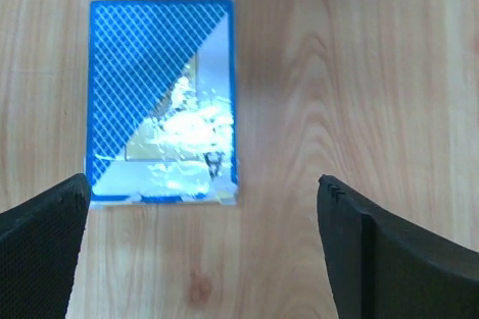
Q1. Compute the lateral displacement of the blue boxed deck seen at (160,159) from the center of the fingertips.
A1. I'd say 20 mm to the left.

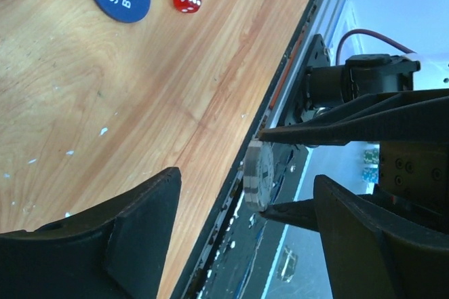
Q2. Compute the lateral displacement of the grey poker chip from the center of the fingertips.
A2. I'd say 7 mm to the right.

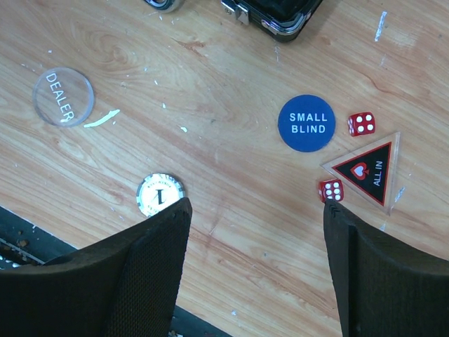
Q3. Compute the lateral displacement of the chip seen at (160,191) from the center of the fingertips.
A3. I'd say 87 mm to the left.

